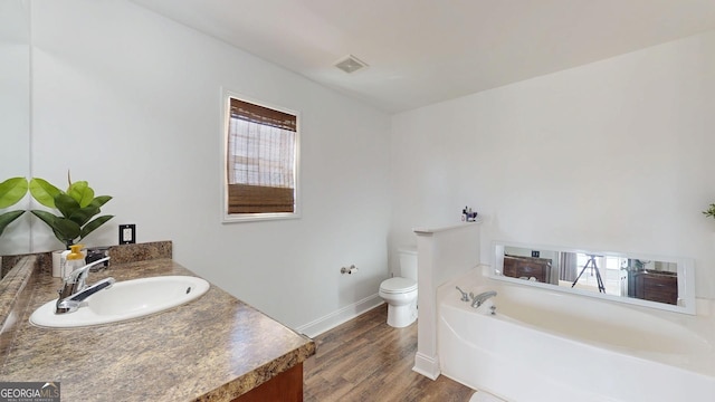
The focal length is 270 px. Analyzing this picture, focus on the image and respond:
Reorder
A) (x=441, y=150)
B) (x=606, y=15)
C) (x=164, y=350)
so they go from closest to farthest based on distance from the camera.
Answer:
(x=164, y=350) → (x=606, y=15) → (x=441, y=150)

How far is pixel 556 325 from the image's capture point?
221 centimetres

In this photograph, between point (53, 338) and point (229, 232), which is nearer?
point (53, 338)

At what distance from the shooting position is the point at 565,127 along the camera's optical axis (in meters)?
2.34

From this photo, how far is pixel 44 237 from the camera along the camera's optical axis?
134cm

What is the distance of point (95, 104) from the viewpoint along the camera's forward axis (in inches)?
58.0

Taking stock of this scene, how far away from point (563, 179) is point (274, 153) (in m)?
2.53

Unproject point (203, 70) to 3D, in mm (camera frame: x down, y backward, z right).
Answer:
(-908, -1875, -1072)

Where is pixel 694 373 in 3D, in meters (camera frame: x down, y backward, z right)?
(0.80, -1.25, 1.57)

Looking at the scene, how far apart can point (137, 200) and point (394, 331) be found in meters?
2.36

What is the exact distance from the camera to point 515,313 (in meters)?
2.40

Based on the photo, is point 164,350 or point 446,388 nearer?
point 164,350

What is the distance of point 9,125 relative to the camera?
123 centimetres

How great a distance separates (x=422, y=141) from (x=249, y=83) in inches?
79.0

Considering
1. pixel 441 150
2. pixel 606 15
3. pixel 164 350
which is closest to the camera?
pixel 164 350

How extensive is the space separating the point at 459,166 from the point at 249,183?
7.08 ft

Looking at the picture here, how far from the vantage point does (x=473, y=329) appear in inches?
74.2

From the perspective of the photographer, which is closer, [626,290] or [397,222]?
[626,290]

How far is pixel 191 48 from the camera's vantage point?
1819 mm

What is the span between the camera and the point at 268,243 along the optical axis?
7.34 ft

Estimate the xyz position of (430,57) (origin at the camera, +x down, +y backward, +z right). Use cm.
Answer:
(-115, -215, 59)

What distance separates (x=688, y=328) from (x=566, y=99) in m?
1.82

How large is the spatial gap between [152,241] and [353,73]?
6.57ft
